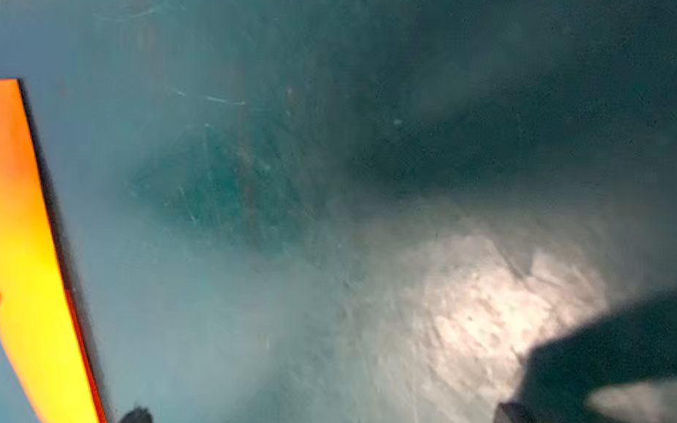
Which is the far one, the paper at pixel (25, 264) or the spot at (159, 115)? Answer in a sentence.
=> The more distant is the paper at pixel (25, 264).
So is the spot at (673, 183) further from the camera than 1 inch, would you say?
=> yes
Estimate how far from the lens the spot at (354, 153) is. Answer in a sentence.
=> The spot at (354, 153) sits about 4.3 inches away.
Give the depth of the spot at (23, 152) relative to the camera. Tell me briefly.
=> Depth: 8.7 inches.
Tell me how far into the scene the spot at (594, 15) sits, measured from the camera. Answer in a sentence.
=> It's roughly 2.9 inches from the lens.
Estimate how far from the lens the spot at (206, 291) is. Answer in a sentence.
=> It's 6.4 inches away.
